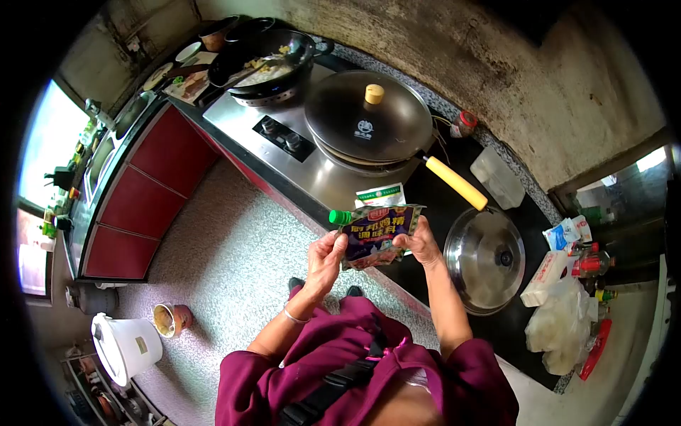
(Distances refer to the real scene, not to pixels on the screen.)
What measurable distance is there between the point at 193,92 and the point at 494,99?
1119 millimetres

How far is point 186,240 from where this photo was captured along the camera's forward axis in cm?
124.3

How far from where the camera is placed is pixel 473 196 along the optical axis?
0.388 metres

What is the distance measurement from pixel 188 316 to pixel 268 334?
1303 millimetres

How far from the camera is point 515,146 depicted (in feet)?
1.807

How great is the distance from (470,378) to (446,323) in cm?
18.1

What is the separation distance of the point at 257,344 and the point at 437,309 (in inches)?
13.88

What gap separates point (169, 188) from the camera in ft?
3.482

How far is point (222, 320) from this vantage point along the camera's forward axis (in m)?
1.211

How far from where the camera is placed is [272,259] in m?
1.336

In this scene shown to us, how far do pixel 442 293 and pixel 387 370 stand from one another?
21.7cm

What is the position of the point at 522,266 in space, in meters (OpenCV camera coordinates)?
(0.554, 0.128, 0.532)

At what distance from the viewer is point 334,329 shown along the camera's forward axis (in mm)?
426

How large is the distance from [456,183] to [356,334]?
0.372m

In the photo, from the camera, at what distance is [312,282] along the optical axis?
34.3 centimetres

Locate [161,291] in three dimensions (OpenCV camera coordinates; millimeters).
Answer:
(-1530, 520, 1184)

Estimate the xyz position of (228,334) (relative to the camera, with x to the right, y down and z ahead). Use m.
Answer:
(-0.855, 0.752, 1.206)

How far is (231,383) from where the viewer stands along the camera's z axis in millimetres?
199
